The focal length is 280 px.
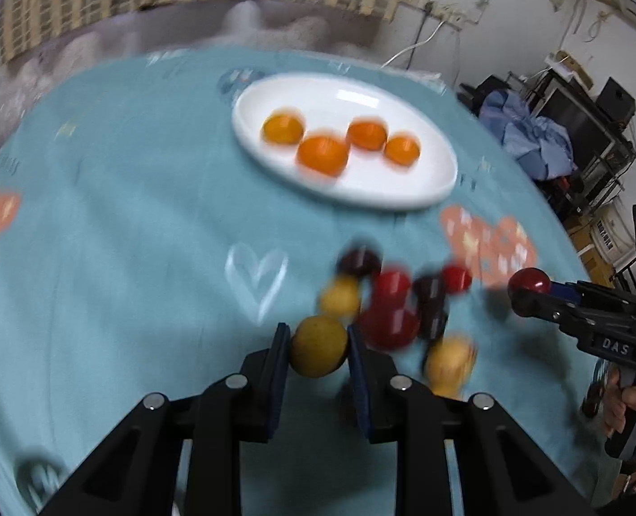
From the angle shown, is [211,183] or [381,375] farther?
[211,183]

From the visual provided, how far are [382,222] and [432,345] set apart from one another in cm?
11.5

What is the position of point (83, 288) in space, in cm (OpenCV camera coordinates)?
(-16.7, 2.1, 14.2)

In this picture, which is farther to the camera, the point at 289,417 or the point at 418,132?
the point at 418,132

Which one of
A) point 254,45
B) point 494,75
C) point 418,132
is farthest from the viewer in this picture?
point 494,75

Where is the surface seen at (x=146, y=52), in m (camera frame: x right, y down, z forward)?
(-0.597, -0.722, 0.616)

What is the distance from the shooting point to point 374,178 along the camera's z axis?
26.5 centimetres

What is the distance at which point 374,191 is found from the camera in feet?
0.830

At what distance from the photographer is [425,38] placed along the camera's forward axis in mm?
796

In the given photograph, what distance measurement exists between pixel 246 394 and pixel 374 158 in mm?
273

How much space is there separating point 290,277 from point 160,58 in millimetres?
508

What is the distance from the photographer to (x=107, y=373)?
122 millimetres

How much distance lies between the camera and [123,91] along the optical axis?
0.275 meters

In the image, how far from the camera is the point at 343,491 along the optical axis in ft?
0.387

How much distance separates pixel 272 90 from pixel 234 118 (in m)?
0.100

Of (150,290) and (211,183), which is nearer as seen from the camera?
(150,290)

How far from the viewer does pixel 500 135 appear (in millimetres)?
799

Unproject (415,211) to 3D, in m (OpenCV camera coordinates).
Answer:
(0.095, -0.045, 0.255)

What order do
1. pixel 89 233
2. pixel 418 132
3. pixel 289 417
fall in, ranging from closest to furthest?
pixel 289 417
pixel 89 233
pixel 418 132

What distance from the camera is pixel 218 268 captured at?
0.588 ft

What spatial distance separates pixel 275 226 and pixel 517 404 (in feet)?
0.850

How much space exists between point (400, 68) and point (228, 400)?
1232 mm

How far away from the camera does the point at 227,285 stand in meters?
0.175
